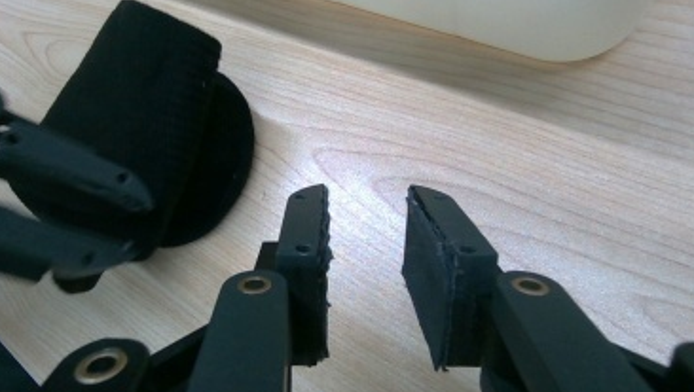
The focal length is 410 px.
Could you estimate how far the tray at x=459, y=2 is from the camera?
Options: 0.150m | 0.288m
0.150m
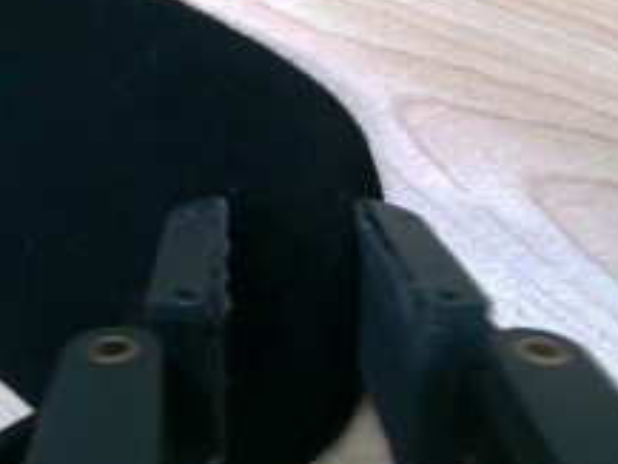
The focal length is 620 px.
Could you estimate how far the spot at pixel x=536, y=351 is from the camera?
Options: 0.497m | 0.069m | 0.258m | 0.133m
0.069m
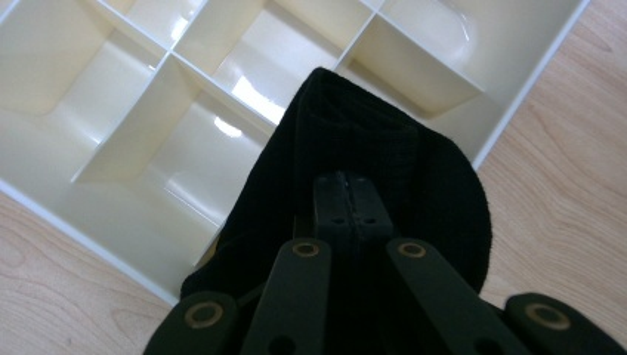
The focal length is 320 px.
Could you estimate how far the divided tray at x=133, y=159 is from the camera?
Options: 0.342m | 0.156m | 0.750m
0.156m
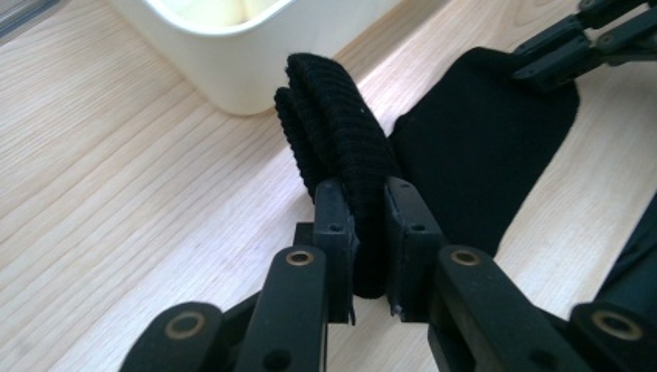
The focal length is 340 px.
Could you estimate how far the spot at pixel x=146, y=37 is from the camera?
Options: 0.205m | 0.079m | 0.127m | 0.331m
0.205m
